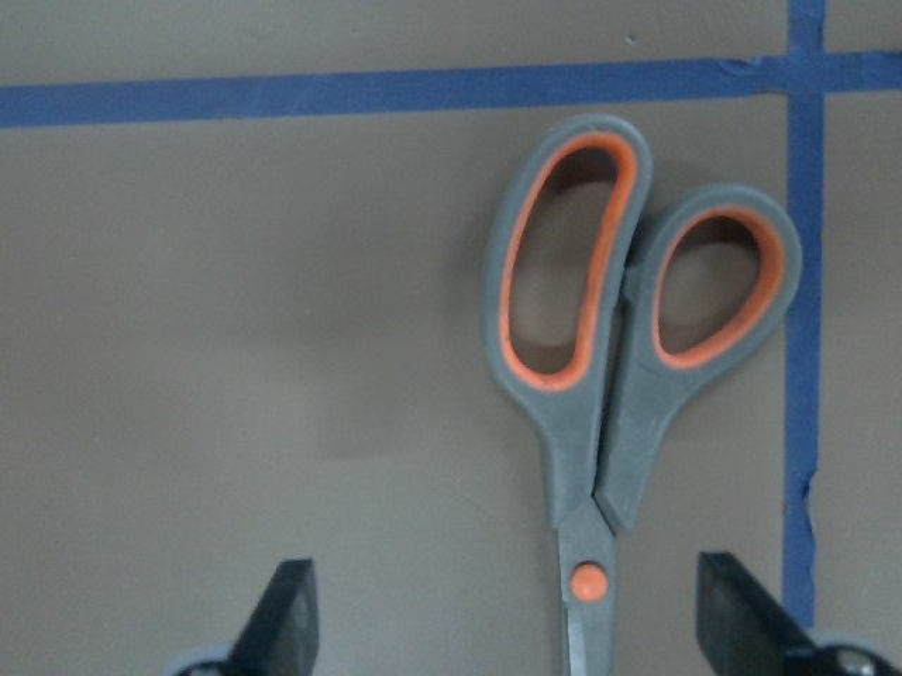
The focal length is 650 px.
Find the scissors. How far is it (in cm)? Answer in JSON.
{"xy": [599, 444], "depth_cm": 17.5}
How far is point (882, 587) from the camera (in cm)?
18.9
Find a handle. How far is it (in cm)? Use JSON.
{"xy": [561, 400], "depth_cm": 16.7}
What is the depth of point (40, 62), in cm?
16.1
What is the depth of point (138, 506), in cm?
17.7
